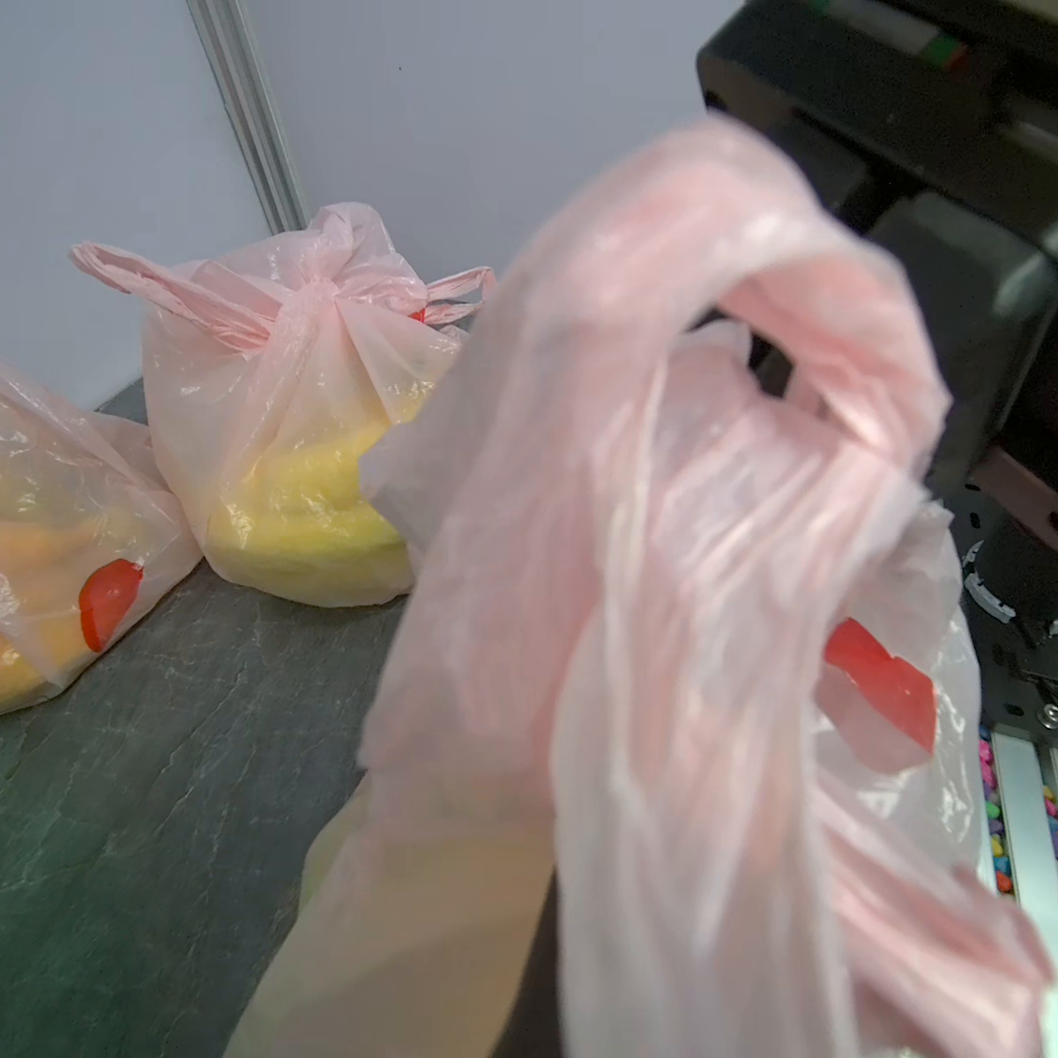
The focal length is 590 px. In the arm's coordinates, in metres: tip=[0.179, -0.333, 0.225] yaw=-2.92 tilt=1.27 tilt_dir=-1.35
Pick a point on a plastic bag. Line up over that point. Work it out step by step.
Plastic bag: pixel (297, 350)
Where the gripper would land: (602, 1051)
Error right in the picture ≈ -0.167 m
Error up in the picture ≈ 0.274 m
Picture right, in the arm's axes = (cos(yaw), sin(yaw)) = (cos(-2.92), sin(-2.92)) = (-0.976, -0.220)
Picture up, in the arm's axes = (-sin(yaw), cos(yaw)) = (0.220, -0.976)
Move = error right × picture right + error up × picture up = -0.167 × (-0.976, -0.220) + 0.274 × (0.220, -0.976) = (0.223, -0.231) m
New position = tip + move = (0.179, -0.333) + (0.223, -0.231) = (0.402, -0.564) m
Length of the move = √(0.223² + (-0.231)²) = 0.321 m
Lined up to begin with (within 0.02 m)? 0.321 ≥ 0.02, so no
